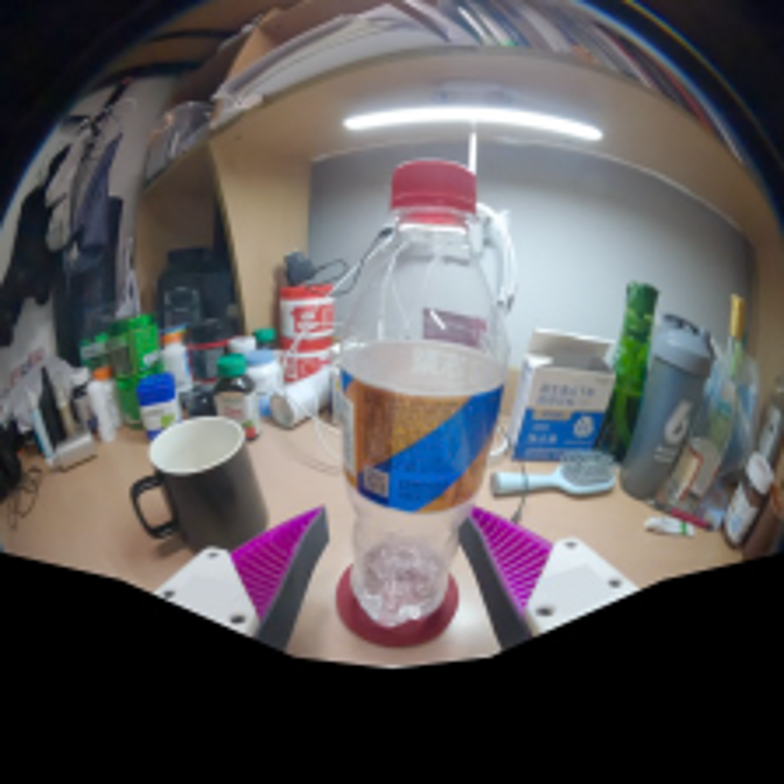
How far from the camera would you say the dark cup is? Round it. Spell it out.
eighteen centimetres
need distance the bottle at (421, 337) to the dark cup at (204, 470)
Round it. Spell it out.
eighteen centimetres
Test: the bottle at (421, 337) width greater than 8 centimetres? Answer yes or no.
no
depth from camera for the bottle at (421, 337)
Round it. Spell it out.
nine centimetres
